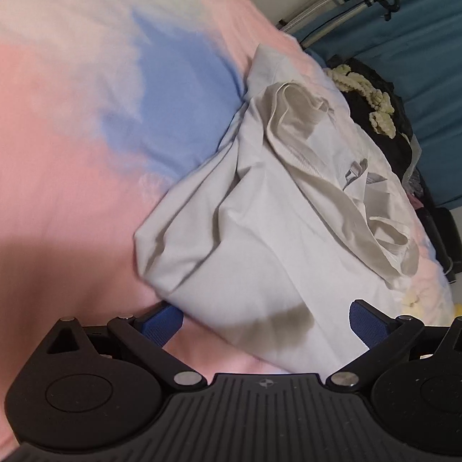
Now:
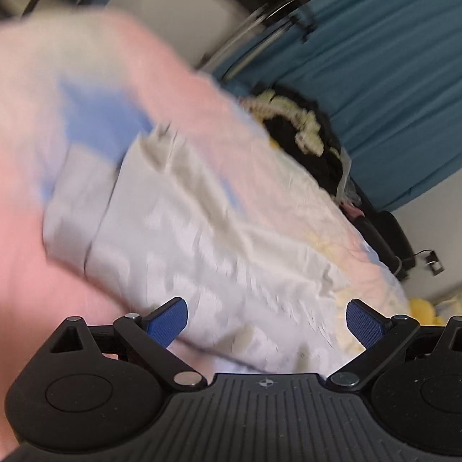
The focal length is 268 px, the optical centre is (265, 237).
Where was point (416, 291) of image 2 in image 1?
[461, 297]
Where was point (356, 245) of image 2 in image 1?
[420, 239]
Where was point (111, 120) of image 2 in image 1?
[191, 58]
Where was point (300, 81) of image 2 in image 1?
[376, 61]
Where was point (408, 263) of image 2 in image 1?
[458, 267]
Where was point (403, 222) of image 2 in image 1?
[460, 223]
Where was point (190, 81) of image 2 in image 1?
[274, 36]
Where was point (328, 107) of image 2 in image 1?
[403, 92]
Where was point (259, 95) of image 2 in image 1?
[334, 68]
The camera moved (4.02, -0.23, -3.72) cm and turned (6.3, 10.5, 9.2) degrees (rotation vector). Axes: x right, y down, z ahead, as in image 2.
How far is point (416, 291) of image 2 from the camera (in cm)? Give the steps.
Same point in image 1: (461, 297)
Lens distortion: too large to triangulate
Estimated depth ~ 157.8 cm
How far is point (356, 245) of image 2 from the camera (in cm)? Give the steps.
Same point in image 1: (420, 239)
Lens distortion: too large to triangulate
Estimated depth ~ 80.7 cm
